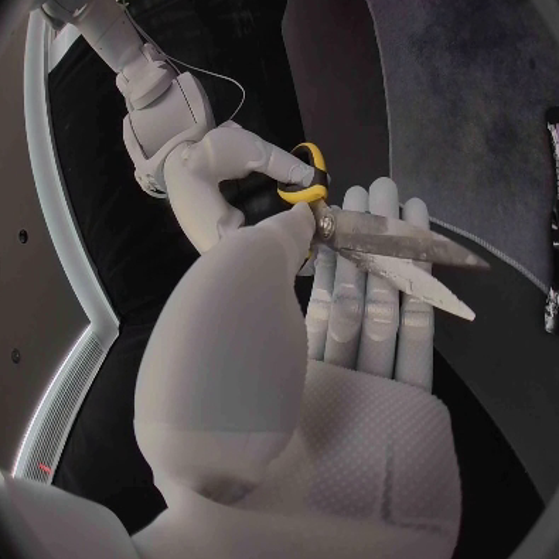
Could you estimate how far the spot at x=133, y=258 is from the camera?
121.5 cm
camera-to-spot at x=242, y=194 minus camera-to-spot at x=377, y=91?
99.9 cm
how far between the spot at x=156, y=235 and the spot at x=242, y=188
69.5 cm
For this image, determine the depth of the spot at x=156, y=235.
121.3 cm
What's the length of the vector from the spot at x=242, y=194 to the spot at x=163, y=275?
80.2 cm
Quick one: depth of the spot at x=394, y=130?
20.1 cm
